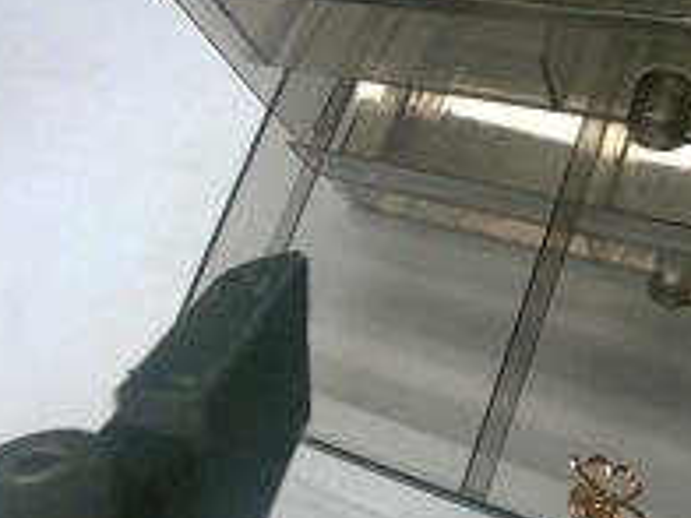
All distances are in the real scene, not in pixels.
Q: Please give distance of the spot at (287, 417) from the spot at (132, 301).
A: About 18.7cm
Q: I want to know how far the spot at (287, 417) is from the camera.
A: About 9.2cm
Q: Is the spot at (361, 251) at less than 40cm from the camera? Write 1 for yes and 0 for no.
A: 1
